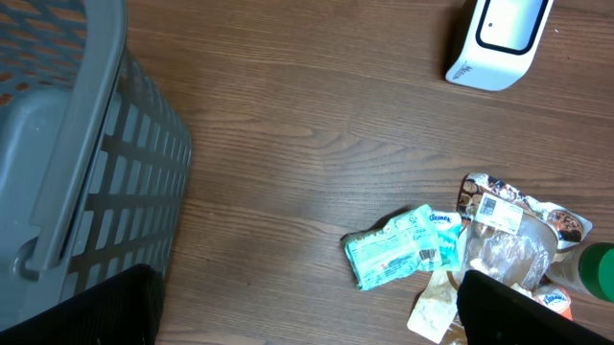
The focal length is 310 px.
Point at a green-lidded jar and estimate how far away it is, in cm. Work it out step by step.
Pixel: (582, 272)
Opposite edges: (579, 244), (579, 291)
Size in the image = 291 - 244 = 47 px
Physical size ~ 5.5 cm
Distance from the camera = focal length * physical size / size in the image = 310 * 5.5 / 47 = 36.3 cm
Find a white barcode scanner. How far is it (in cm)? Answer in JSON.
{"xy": [502, 24], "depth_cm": 37.7}
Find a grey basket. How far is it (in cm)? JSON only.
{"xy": [73, 185], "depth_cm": 14.3}
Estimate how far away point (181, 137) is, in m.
0.333
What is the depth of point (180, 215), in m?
0.410
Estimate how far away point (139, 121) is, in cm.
22.1
